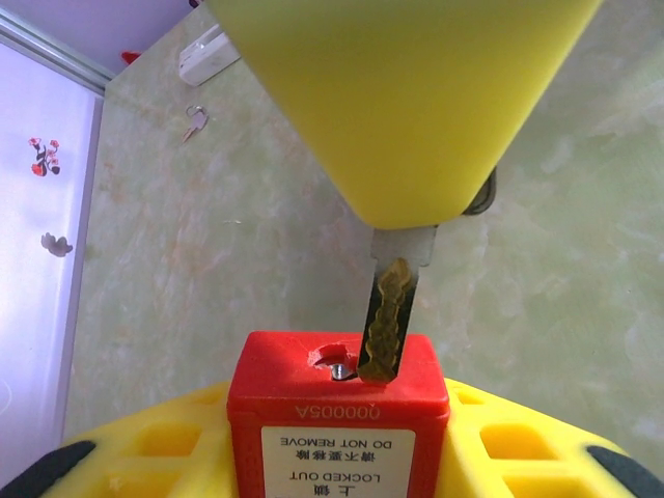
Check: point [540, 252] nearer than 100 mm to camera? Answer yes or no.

no

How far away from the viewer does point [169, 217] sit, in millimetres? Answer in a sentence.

The estimated depth of point [169, 217] from the camera is 482 mm.

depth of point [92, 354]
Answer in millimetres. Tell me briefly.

Looking through the camera, point [92, 354] is about 503 mm away.

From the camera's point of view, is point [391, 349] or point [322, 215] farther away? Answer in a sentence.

From the camera's viewpoint, the farther of point [322, 215] and point [391, 349] is point [322, 215].

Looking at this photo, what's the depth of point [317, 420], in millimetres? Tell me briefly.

The photo places point [317, 420] at a depth of 69 mm.

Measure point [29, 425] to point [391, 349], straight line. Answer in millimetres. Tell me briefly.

Point [29, 425] and point [391, 349] are 618 mm apart.

